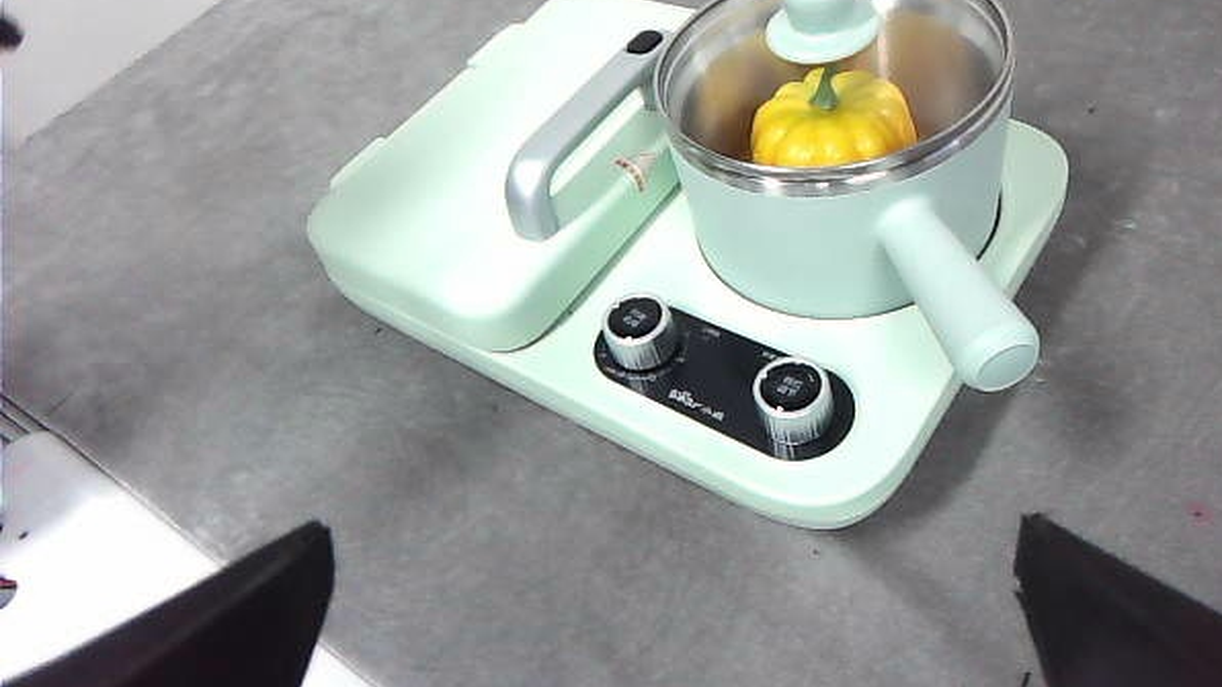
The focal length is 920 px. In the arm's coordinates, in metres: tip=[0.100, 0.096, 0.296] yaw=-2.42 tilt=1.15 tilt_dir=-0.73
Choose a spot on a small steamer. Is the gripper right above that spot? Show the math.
Small steamer: at (821, 238)
Where the gripper would land: below the image
Gap right in the image ≈ 0.024 m
Gap up in the image ≈ 0.236 m
Image right, in the arm's axes = (cos(yaw), sin(yaw)) = (cos(-2.42), sin(-2.42)) = (-0.751, -0.661)
Image up, in the arm's axes = (-sin(yaw), cos(yaw)) = (0.661, -0.751)
Move = gap right × image right + gap up × image up = 0.024 × (-0.751, -0.661) + 0.236 × (0.661, -0.751) = (0.138, -0.193) m
Target = tip + move = (0.100, 0.096) + (0.138, -0.193) = (0.238, -0.097) m
Length of the move = √(0.138² + (-0.193)²) = 0.237 m
Lined up (within 0.02 m)? 0.237 ≥ 0.02, so no
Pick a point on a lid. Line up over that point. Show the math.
Lid: at (841, 44)
Where the gripper would land: below the image
Gap right in the image ≈ 0.046 m
Gap up in the image ≈ 0.287 m
Image right, in the arm's axes = (cos(yaw), sin(yaw)) = (cos(-2.42), sin(-2.42)) = (-0.751, -0.661)
Image up, in the arm's axes = (-sin(yaw), cos(yaw)) = (0.661, -0.751)
Move = gap right × image right + gap up × image up = 0.046 × (-0.751, -0.661) + 0.287 × (0.661, -0.751) = (0.155, -0.246) m
Target = tip + move = (0.100, 0.096) + (0.155, -0.246) = (0.255, -0.150) m
Length of the move = √(0.155² + (-0.246)²) = 0.291 m
Lined up to begin with (within 0.02 m)? 0.291 ≥ 0.02, so no
